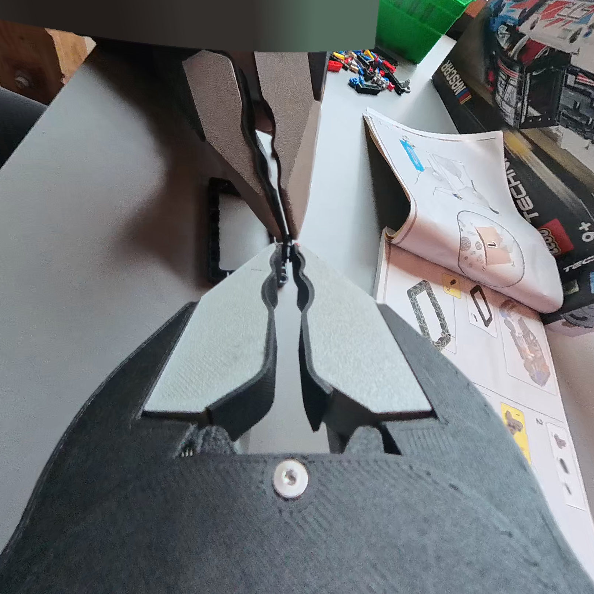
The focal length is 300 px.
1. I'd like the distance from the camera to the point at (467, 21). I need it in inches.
23.7 inches
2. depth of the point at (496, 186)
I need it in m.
0.368 metres
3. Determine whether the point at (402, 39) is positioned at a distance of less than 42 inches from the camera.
yes
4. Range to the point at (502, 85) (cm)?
38.2 centimetres
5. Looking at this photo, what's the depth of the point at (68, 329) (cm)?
15.5 centimetres
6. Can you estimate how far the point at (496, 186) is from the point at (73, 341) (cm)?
45.5 centimetres
